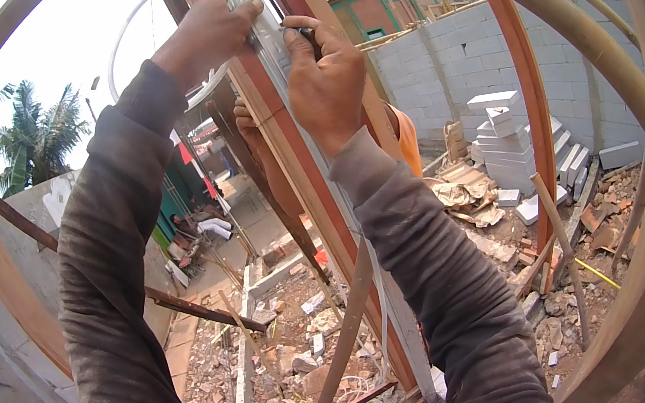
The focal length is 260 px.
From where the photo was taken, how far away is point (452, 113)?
12.592 ft

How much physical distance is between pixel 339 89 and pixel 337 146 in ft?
0.175

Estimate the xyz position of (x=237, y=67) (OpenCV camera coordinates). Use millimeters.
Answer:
(-127, -209, 354)

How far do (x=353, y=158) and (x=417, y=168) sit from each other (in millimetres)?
642

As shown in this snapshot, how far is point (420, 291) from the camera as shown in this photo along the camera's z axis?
26.2cm

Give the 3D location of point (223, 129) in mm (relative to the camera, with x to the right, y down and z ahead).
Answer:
(-257, -191, 642)

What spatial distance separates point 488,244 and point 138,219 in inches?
102.76

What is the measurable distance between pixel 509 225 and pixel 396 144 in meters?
2.388

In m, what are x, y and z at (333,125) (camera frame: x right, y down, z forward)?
(0.010, -0.068, 0.232)

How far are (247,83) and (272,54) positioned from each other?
11.0 centimetres

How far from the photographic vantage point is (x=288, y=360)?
5.840 feet

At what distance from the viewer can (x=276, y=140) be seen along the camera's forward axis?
0.403 metres

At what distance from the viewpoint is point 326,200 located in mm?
447

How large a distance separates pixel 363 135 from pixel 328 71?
0.067m

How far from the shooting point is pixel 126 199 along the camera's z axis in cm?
17.8

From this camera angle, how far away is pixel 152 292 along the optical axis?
94.4cm

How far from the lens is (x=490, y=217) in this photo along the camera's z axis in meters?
2.307

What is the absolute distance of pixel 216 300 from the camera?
389.3cm
